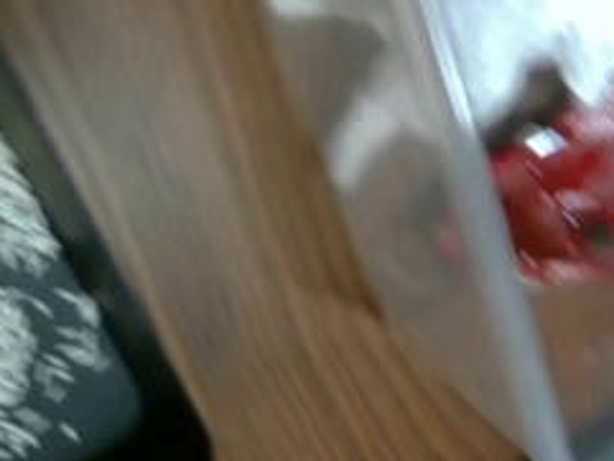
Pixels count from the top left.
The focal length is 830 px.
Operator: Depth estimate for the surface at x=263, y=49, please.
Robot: approximately 25.7 cm
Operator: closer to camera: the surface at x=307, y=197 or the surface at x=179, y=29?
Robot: the surface at x=179, y=29
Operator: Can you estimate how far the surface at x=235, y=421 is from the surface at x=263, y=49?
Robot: approximately 13.2 cm
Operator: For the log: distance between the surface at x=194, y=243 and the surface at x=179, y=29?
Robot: approximately 6.8 cm
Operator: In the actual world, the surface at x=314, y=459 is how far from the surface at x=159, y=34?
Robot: approximately 17.5 cm
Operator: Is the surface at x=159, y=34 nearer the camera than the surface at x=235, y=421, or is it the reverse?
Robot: the surface at x=159, y=34
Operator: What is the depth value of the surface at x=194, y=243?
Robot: approximately 26.7 cm
